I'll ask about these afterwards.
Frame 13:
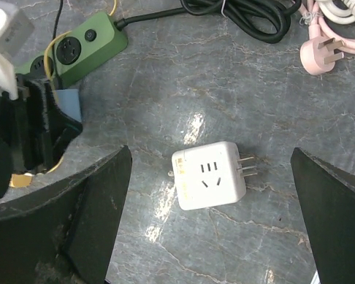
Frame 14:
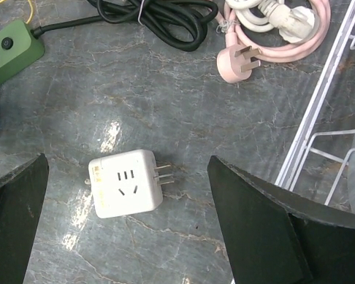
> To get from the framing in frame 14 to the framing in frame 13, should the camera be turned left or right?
left
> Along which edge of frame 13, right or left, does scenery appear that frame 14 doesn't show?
left
